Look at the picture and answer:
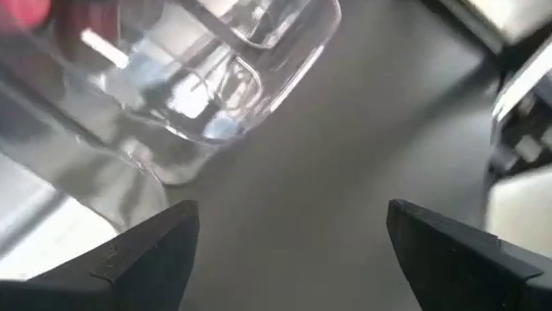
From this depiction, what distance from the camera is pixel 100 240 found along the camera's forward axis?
0.214 m

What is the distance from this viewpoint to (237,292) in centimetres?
24.3

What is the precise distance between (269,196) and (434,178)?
8.68 inches

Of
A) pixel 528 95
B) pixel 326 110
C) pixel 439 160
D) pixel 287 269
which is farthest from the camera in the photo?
pixel 528 95

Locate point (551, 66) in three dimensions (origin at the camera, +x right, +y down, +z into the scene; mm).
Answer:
(418, -135, 509)

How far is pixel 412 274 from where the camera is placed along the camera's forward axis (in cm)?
9.5

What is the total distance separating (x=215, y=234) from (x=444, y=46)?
47.5 centimetres

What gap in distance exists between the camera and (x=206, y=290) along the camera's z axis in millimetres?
233

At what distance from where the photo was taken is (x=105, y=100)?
249 mm

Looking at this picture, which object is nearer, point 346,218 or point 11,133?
point 11,133

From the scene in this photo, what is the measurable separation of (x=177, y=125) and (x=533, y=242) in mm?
2358

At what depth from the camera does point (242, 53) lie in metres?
0.327

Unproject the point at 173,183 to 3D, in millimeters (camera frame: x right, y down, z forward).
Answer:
(-79, 21, 250)

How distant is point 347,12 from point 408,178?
229mm

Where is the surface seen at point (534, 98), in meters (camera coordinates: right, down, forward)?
(0.462, -0.103, 0.599)

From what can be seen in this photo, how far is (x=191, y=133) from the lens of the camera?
272 mm

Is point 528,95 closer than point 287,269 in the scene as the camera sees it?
No

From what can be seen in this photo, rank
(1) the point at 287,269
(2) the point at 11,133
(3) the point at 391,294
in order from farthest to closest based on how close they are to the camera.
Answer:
1. (3) the point at 391,294
2. (1) the point at 287,269
3. (2) the point at 11,133

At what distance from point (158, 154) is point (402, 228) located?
20.1 centimetres

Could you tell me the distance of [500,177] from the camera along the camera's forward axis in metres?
0.463

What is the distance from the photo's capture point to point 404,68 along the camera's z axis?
1.469 feet

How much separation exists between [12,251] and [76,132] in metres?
0.086

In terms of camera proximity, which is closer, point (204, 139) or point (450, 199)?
point (204, 139)
